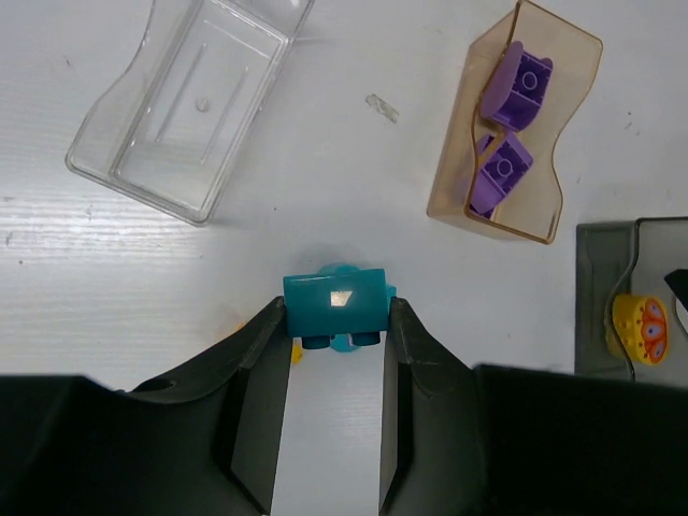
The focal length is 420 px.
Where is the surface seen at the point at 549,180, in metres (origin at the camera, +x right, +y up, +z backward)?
(0.165, 0.065, -0.335)

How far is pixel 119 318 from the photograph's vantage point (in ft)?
0.95

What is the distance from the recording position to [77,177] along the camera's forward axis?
0.28 meters

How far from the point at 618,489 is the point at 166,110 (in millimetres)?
321

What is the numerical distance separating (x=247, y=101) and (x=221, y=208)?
0.262 feet

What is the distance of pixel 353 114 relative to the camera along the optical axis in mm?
330

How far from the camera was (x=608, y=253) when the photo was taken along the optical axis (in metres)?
0.41

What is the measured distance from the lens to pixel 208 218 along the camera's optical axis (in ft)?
1.00

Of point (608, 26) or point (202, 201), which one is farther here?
point (608, 26)

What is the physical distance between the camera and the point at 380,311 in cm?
13.6

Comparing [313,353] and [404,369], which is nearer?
[404,369]

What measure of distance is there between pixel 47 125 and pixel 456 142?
0.30 meters

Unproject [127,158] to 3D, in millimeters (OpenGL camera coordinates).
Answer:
(-148, 70, -286)

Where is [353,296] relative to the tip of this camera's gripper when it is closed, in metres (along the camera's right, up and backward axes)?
(0.009, 0.006, 0.013)

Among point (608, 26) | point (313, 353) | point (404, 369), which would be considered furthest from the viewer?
point (608, 26)

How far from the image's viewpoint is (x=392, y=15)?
334mm

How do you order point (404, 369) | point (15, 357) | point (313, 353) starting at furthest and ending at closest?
1. point (15, 357)
2. point (313, 353)
3. point (404, 369)

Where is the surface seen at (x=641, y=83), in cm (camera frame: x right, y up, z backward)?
(29.2, 17.5, -41.0)

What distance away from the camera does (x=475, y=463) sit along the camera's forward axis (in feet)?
0.10

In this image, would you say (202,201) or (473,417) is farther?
(202,201)

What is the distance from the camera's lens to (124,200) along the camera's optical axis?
0.942 ft

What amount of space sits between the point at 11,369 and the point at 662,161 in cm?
58.8

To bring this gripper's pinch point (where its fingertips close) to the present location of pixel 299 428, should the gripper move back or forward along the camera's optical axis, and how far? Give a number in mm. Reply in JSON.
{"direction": "back", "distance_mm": 101}

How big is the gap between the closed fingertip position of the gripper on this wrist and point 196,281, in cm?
18.4

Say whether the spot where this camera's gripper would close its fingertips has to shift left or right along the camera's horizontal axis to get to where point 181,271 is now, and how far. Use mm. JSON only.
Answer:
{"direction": "left", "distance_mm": 110}

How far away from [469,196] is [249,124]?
165 millimetres

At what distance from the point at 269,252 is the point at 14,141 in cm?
17.7
